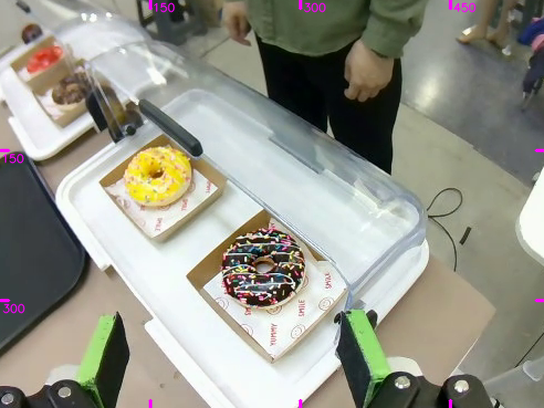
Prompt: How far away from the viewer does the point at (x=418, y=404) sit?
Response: ~3.5 in.

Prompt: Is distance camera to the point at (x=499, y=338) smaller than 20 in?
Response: No.

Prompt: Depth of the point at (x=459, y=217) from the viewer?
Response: ~56.4 in.

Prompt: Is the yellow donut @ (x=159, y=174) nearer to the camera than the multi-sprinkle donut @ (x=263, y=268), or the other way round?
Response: The multi-sprinkle donut.

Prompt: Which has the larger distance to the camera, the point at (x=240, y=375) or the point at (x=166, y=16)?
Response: The point at (x=166, y=16).

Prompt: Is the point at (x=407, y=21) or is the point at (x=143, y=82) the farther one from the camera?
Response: The point at (x=407, y=21).

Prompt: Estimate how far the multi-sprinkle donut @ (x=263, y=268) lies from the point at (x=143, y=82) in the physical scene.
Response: ~9.5 in.

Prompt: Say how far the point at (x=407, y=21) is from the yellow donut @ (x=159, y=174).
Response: ~18.6 in.

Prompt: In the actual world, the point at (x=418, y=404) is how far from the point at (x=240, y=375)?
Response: ~13.2 in.

